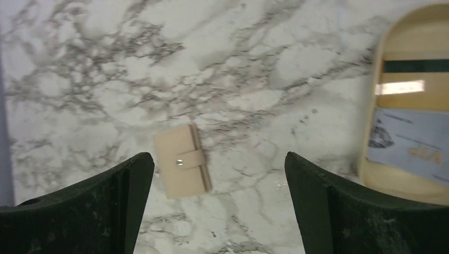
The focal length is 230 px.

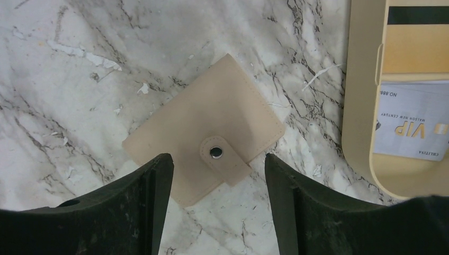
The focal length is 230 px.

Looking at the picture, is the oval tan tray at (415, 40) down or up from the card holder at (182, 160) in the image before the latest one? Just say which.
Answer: up
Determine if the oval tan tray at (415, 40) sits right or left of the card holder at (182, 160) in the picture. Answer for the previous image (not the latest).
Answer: right
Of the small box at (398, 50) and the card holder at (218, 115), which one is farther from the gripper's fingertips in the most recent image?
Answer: the small box
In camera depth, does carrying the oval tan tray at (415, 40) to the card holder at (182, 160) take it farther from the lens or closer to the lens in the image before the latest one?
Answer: farther
